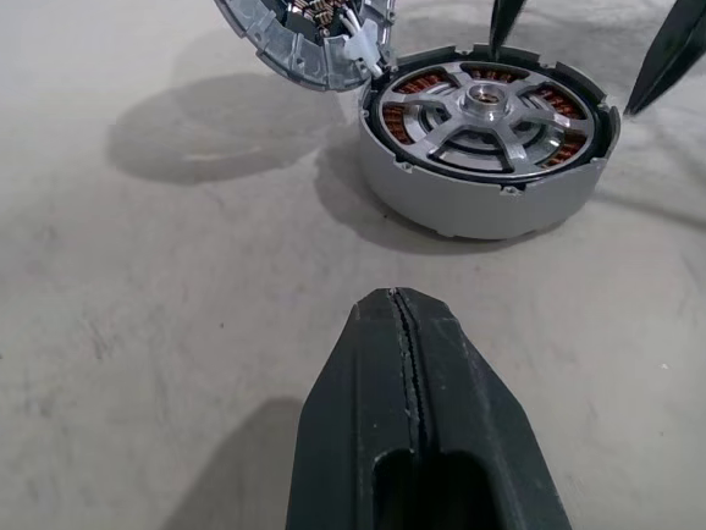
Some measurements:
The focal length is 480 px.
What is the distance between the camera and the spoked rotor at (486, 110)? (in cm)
16.7 cm.
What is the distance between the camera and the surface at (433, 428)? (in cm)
6.1 cm.
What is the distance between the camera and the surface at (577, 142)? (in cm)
16.7 cm.
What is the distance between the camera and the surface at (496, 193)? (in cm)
14.7 cm.
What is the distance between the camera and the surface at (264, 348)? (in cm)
13.4 cm.
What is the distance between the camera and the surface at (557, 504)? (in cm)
5.6 cm.
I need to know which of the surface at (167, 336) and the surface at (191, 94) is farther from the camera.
The surface at (191, 94).
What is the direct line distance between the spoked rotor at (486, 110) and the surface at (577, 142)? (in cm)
3.3 cm.
